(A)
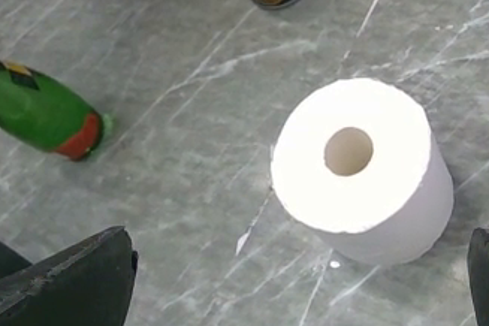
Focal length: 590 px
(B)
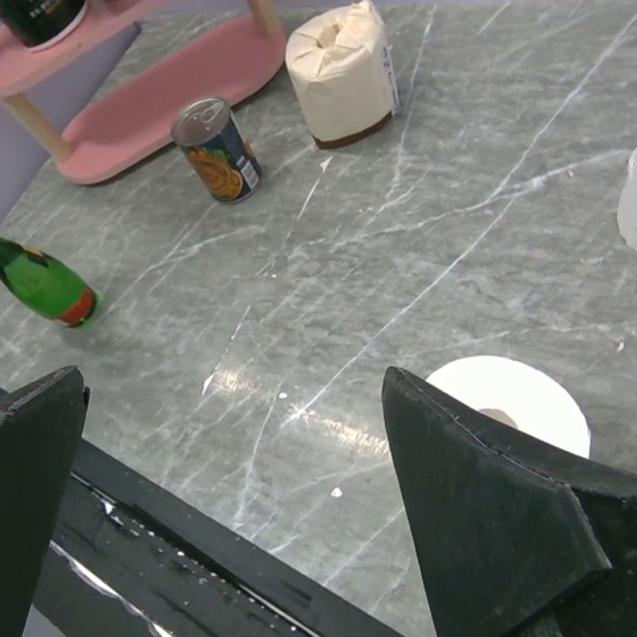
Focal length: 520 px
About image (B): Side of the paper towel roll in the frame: right.
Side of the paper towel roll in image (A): right.
